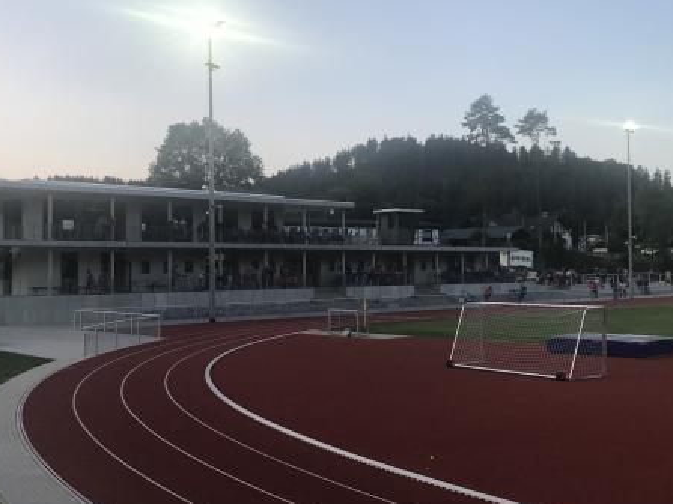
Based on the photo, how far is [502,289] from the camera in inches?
2509

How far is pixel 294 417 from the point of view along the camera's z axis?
52.5 feet

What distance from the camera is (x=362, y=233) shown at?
7238 centimetres

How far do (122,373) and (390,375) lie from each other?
24.9 ft

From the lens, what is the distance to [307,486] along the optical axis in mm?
10820

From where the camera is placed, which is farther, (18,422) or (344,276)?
(344,276)

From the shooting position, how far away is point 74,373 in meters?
22.3

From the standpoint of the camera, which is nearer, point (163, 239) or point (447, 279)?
point (163, 239)

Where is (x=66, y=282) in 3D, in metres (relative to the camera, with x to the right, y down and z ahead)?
(-14.58, 1.63, 42.55)

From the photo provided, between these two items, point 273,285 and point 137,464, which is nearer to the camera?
point 137,464

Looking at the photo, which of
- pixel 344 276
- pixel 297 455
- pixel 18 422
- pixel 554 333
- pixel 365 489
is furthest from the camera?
pixel 344 276

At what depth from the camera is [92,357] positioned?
25.9 meters

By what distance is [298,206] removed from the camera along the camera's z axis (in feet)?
178

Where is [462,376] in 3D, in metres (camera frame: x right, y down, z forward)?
(3.46, 3.42, 21.86)

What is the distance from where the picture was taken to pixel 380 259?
204 ft

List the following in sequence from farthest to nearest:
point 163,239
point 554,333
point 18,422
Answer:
point 163,239
point 554,333
point 18,422

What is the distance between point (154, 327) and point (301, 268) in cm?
2068

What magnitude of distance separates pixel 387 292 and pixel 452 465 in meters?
44.0

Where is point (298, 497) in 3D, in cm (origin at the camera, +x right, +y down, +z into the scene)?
(-49, 318, 1032)

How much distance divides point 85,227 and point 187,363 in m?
19.8

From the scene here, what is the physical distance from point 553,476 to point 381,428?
4.24 metres

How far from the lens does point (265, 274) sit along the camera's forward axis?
51.0 m

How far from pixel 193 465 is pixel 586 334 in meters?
18.8
